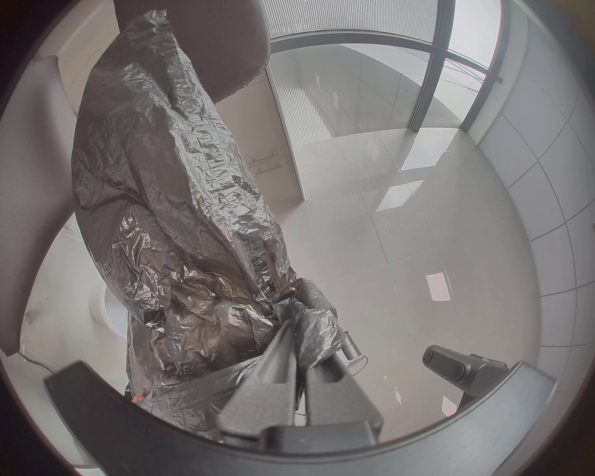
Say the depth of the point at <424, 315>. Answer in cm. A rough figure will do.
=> 75
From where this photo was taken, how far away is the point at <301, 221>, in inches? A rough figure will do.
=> 43
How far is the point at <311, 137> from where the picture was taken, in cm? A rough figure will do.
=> 123
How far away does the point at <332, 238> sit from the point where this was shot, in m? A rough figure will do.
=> 1.01
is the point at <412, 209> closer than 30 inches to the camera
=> no
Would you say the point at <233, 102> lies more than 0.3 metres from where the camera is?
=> yes
